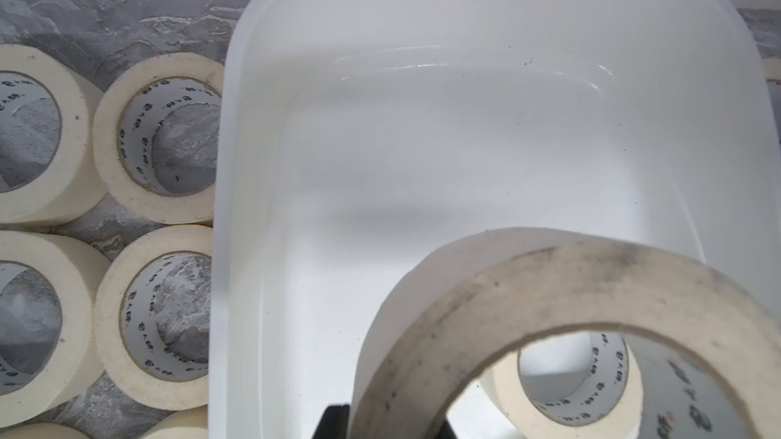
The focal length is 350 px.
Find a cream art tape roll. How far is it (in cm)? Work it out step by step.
Position in the image: (21, 77)
Edges: (1, 45), (8, 222)
Size in pixels = sqrt((8 - 1)^2 + (222 - 45)^2) = 177 px
Physical size ≈ 11.6 cm
Distance = focal length * physical size / size in pixels = 350 * 11.6 / 177 = 22.9 cm
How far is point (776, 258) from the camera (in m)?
0.20
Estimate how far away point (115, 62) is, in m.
0.28
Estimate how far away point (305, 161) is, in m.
0.28
